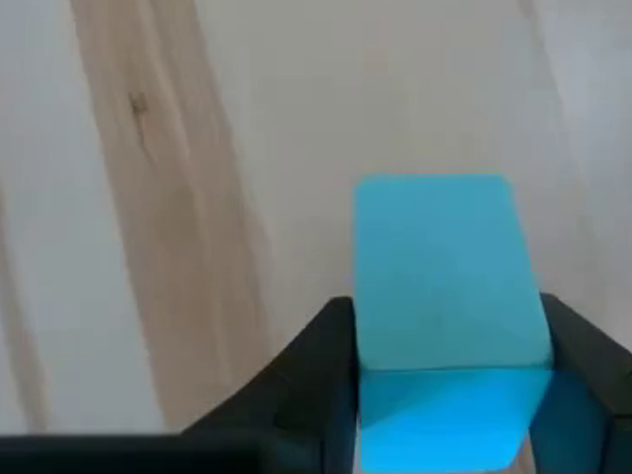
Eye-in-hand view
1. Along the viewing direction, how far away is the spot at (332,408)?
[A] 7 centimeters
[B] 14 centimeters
A
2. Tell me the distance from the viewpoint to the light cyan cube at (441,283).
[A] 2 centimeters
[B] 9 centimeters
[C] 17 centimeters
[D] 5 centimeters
B
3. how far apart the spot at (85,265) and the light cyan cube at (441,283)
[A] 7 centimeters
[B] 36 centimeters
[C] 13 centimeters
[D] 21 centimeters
C
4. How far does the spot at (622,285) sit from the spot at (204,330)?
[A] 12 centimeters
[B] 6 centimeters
A
